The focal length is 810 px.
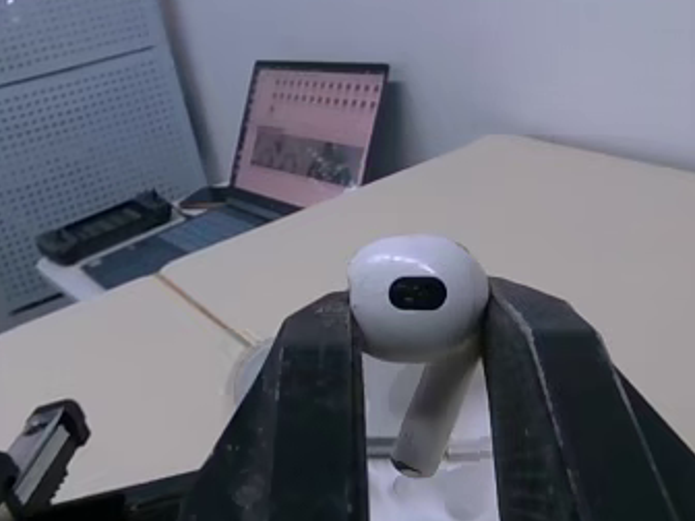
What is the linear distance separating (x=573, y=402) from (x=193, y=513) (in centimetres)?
3.4

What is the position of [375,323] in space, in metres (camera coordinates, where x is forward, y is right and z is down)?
(0.094, 0.003, 0.007)

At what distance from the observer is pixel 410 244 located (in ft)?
0.322

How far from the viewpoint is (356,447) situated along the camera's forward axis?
6.8 centimetres

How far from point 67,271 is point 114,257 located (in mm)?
64

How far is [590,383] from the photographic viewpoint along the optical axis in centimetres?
7.3

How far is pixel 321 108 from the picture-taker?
1.121 m

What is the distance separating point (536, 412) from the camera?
0.073 m

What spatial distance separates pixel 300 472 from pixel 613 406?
0.091ft

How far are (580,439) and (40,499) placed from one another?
127 millimetres

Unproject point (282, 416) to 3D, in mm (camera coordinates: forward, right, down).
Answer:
(71, -6, 14)

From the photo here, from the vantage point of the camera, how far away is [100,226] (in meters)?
1.135

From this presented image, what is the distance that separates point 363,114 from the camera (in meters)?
1.059

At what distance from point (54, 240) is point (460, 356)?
1.096m

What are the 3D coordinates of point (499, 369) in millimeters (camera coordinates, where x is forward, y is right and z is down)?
(87, 16, 12)

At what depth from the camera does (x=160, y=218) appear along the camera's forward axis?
46.26 inches

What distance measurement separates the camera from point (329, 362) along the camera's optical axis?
0.255 ft
